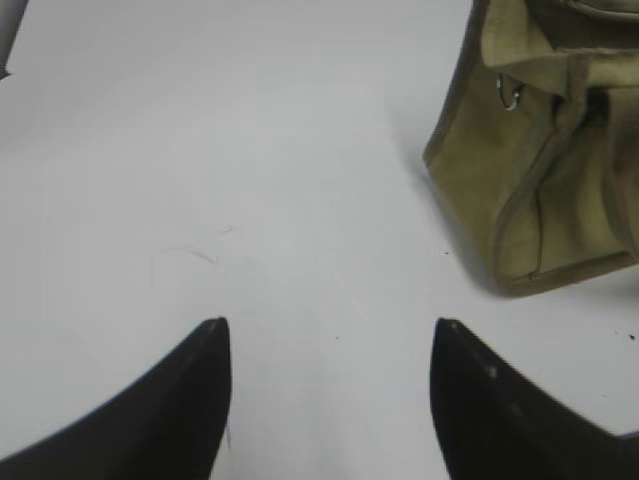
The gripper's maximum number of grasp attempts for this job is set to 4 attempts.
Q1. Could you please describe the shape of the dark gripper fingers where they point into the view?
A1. They taper towards narrow, blunt tips.

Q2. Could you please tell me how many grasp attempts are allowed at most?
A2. 4 attempts

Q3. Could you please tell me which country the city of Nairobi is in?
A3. Nairobi is in Kenya.

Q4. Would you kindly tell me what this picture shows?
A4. A mostly empty, lightly marked white surface is seen from above, with an olive-coloured fabric item with brown trim at the upper right and two dark gripper fingers at the bottom.

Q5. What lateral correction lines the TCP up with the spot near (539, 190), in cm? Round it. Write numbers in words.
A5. Fourteen centimetres to the right.

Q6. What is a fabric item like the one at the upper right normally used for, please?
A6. Probably holding or carrying things

